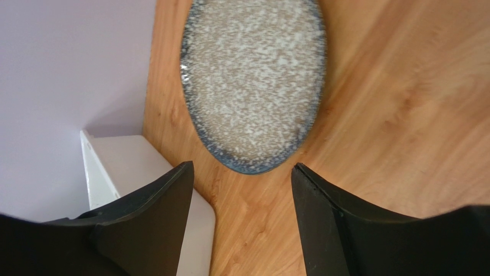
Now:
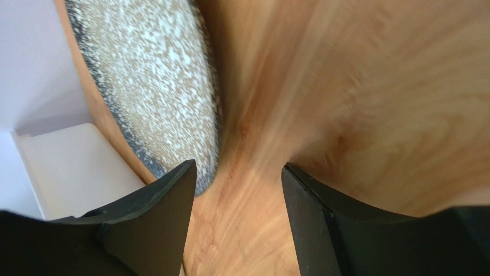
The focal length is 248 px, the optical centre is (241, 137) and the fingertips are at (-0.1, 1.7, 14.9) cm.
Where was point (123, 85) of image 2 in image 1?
[212, 91]
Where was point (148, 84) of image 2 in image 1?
[245, 86]
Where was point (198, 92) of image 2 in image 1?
[298, 84]
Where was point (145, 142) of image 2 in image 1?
[218, 137]
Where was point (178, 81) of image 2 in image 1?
[280, 78]
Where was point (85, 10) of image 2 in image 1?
[197, 37]
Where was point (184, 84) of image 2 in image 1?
[285, 80]
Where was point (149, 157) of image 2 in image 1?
[219, 149]
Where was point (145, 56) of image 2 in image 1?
[251, 64]
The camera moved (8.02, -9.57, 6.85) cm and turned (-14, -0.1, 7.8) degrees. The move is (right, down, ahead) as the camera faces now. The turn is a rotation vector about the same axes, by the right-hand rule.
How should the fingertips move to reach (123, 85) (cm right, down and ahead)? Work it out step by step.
Match in image 1: (212, 91)
Lens distortion: small
Without the rotation = (212, 91) rotated by (14, 0.1, -7.8) degrees = (199, 29)
Shift in x = 199 - 123 = 76 px
Pixels from centre = 199 - 241 = -42 px
Depth = (focal length × move right - pixels from centre × move ahead) / shift = (248 × 8.02 - (-42) × 6.85) / 76 = (1988.96 - (-287.7)) / 76 = 2276.66 / 76 = 30.0 cm
Right of the camera = (x - centre x) × depth / focal length = (123 - 241) × 30.0 / 248 = -14.3 cm
Down from the camera = (y - centre y) × depth / focal length = (85 - 137) × 30.0 / 248 = -6.3 cm
From the fingertips = (right, down, depth) - fingertips = (-14.3, -6.3, 30.0) - (-0.1, 1.7, 14.9) = (-14.2, -8.0, 15.1) cm
Would the fingertips close on that exact spot? no
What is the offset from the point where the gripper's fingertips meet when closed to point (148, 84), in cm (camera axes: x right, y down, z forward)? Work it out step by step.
Match in image 1: (245, 86)
Lens distortion: small
Without the rotation = (245, 86) rotated by (14, 0.1, -7.8) degrees = (234, 18)
Shift in x = 234 - 148 = 86 px
Pixels from centre = 234 - 241 = -7 px
Depth = (focal length × move right - pixels from centre × move ahead) / shift = (248 × 8.02 - (-7) × 6.85) / 86 = (1988.96 - (-47.95)) / 86 = 2036.91 / 86 = 23.7 cm
Right of the camera = (x - centre x) × depth / focal length = (148 - 241) × 23.7 / 248 = -8.9 cm
Down from the camera = (y - centre y) × depth / focal length = (84 - 137) × 23.7 / 248 = -5.1 cm
From the fingertips = (right, down, depth) - fingertips = (-8.9, -5.1, 23.7) - (-0.1, 1.7, 14.9) = (-8.8, -6.8, 8.8) cm
Would the fingertips close on that exact spot? no
